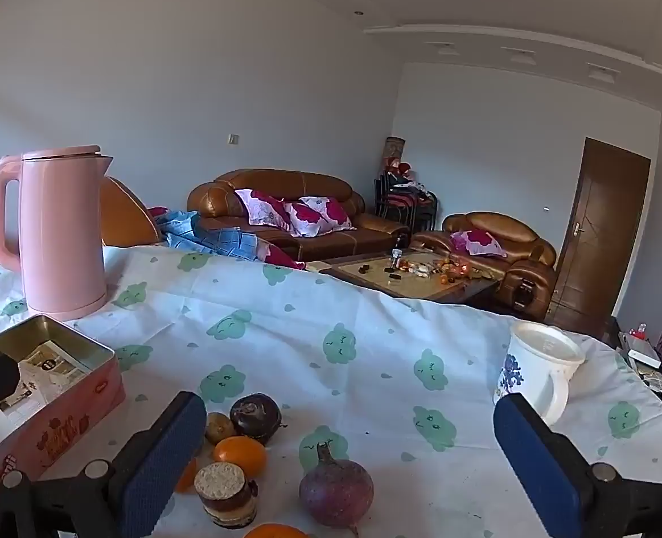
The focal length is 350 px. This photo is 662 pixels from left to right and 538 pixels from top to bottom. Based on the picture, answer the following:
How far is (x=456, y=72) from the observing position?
12.783 ft

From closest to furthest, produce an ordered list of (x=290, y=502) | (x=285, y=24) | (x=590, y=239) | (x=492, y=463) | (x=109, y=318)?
(x=290, y=502) → (x=492, y=463) → (x=109, y=318) → (x=285, y=24) → (x=590, y=239)

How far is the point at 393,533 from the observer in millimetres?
189

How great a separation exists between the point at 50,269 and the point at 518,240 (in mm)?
3807

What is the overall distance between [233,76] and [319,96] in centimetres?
109.2

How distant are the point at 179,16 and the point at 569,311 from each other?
4913 millimetres

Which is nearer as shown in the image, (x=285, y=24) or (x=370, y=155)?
(x=285, y=24)

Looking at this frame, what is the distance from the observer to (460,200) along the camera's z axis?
4.119m

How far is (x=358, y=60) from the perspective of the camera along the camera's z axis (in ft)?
12.005

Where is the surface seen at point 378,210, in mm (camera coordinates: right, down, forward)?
(580, -730, 4276)

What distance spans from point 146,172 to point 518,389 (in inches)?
106.51

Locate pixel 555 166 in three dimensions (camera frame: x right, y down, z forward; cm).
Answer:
(259.9, -125.8, 336.9)

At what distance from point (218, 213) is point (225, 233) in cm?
86.2

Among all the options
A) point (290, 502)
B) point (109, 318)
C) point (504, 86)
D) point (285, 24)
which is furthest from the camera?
point (504, 86)

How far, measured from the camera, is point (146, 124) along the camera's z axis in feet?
7.178

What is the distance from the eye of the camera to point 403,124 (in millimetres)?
4457

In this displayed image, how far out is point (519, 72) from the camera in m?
3.404

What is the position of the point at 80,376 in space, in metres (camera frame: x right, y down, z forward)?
(-0.261, 0.104, 0.280)

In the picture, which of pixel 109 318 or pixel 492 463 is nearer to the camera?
pixel 492 463

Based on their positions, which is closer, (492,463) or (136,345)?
(492,463)

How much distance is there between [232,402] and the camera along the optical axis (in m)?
0.304

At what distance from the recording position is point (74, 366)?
0.290 m

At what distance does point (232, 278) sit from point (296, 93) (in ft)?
10.594
